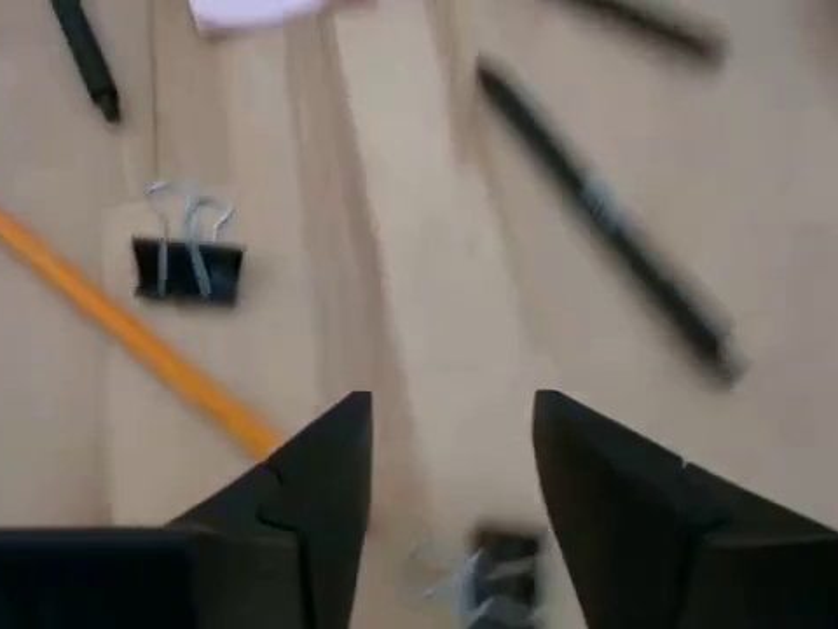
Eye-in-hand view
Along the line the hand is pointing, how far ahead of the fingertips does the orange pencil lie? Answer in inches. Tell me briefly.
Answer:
2.9 inches in the pointing direction.
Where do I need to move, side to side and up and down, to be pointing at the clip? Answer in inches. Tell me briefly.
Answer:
Go 0.4 inches right and 2.8 inches down.
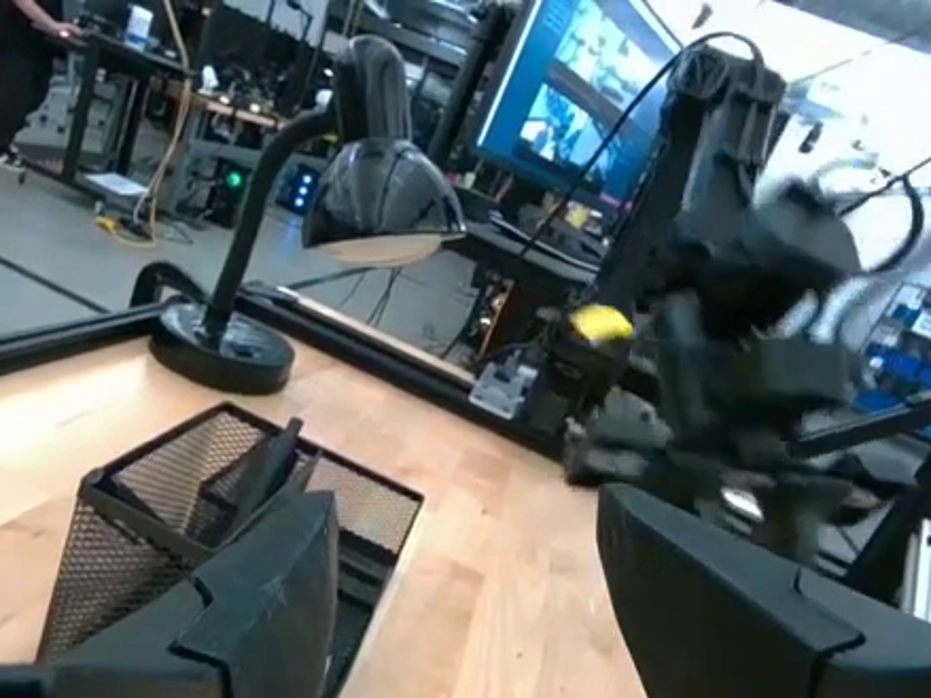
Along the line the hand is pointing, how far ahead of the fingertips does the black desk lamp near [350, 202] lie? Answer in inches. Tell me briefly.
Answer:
16.5 inches in the pointing direction.
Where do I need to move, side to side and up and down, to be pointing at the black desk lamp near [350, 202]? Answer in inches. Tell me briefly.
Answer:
Go 1.9 inches left and 0.5 inches up.
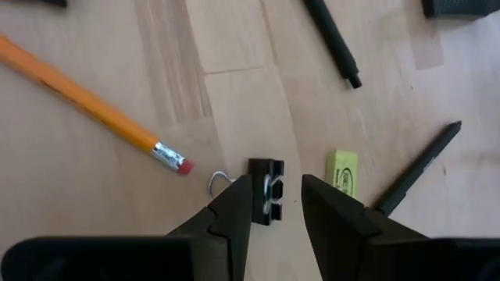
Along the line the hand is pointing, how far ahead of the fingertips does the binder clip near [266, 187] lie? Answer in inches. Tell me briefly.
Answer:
0.8 inches in the pointing direction.
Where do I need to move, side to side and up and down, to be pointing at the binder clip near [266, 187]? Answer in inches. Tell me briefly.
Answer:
Go 0.1 inches left and 0.5 inches down.
